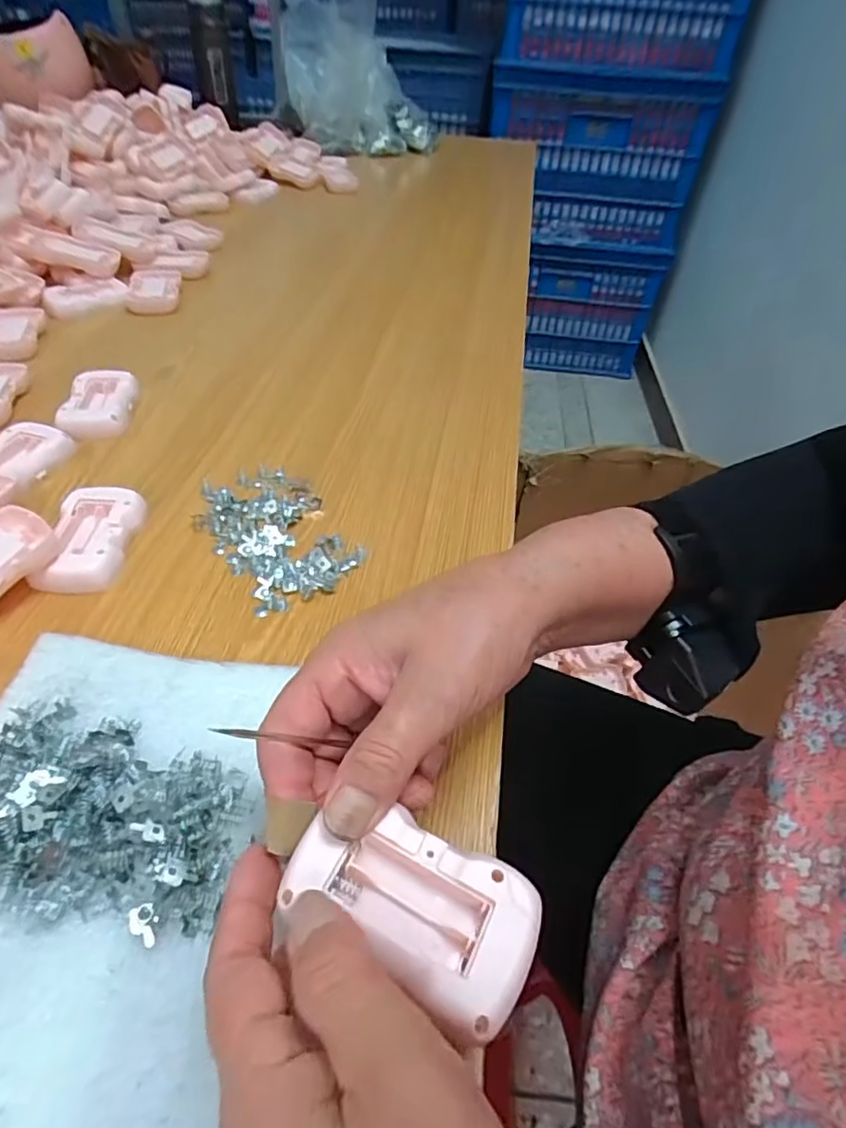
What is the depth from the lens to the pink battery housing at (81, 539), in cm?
39.9
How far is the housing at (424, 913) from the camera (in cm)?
20.9
